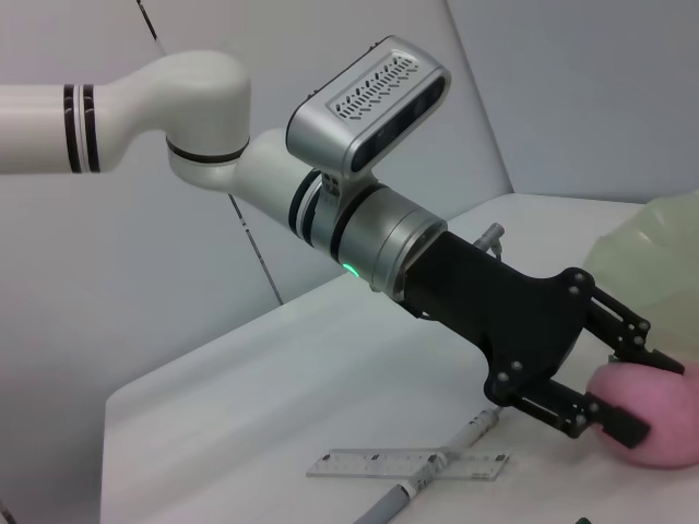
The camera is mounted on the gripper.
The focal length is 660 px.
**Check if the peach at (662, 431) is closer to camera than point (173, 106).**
yep

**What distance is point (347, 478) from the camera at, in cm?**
44.5 centimeters

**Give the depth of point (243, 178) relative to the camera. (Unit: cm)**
41.0 centimeters

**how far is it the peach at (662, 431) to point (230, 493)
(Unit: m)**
0.302 meters

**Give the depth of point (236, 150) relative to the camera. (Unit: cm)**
41.4 centimeters

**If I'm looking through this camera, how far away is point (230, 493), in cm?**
48.6 centimeters

